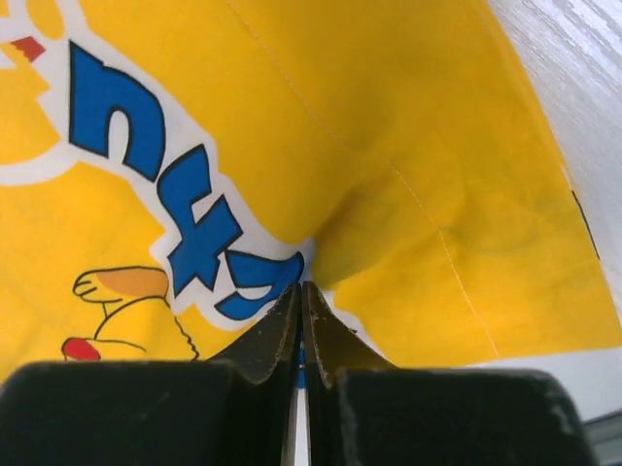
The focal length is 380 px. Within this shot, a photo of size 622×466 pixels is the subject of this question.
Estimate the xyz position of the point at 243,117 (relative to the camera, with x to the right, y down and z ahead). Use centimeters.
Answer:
(-2.3, -4.1, 13.1)

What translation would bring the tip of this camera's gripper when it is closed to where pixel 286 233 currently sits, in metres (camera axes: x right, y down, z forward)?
(-0.006, -0.021, 0.002)

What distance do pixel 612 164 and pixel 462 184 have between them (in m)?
0.04

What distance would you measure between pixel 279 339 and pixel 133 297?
0.494 ft

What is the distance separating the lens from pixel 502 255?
5.27 inches

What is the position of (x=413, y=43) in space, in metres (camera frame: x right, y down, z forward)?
(0.029, -0.055, 0.107)

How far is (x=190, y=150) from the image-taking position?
14.4cm

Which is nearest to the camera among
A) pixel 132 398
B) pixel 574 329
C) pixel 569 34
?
pixel 132 398

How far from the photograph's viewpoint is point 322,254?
15.5cm

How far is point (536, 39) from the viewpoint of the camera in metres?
0.10

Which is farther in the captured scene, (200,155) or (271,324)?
(200,155)

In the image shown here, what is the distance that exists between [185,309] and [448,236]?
0.12m

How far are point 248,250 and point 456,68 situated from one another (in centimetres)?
9.9

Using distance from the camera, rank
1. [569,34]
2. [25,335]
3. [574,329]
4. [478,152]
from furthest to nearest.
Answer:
[25,335], [574,329], [478,152], [569,34]

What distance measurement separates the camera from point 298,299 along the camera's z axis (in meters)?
0.12

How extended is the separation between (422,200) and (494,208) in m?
0.02

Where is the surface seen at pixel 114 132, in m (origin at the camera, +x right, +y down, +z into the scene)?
(-0.078, -0.041, 0.151)

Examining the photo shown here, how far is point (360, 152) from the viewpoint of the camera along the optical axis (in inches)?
5.15

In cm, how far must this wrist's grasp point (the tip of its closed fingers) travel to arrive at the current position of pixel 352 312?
3.0

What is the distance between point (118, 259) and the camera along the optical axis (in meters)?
0.20

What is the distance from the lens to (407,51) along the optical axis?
4.27 inches

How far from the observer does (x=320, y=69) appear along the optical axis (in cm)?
11.6

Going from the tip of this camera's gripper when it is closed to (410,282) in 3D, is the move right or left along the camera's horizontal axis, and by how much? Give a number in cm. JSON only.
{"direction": "right", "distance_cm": 4.4}

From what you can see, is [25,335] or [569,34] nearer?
[569,34]

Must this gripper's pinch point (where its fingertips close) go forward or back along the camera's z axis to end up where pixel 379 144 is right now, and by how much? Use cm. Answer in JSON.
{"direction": "back", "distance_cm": 2.2}

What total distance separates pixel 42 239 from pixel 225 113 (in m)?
0.14

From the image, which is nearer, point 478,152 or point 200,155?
point 478,152
